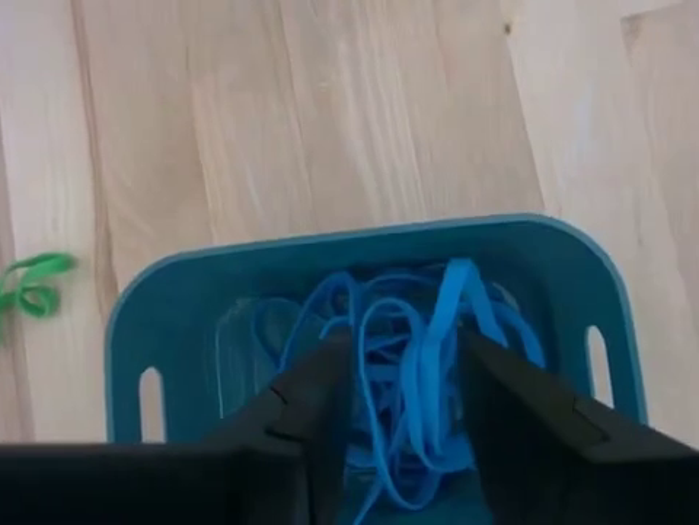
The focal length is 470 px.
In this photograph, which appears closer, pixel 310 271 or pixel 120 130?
pixel 310 271

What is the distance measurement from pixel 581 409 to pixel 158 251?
188 millimetres

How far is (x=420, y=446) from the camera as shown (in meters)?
0.158

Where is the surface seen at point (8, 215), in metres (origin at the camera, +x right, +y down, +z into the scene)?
(-0.158, -0.022, 0.221)

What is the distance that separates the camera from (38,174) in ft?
0.726

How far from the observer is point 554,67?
195mm

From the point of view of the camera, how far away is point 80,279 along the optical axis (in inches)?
8.44

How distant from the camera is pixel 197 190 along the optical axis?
211 millimetres

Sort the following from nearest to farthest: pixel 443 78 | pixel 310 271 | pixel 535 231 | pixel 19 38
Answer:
pixel 535 231 → pixel 310 271 → pixel 443 78 → pixel 19 38

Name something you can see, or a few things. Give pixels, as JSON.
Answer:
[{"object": "blue band", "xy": [440, 346]}]

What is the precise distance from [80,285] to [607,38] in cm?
25.2

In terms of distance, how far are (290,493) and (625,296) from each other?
115mm

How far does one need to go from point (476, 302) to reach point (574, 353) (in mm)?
38

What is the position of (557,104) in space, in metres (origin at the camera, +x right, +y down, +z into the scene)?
(0.087, -0.066, 0.194)

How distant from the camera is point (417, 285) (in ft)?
0.578

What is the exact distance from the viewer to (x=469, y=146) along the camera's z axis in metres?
0.197

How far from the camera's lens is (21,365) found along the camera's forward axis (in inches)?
8.45

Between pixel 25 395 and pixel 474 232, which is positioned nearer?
pixel 474 232
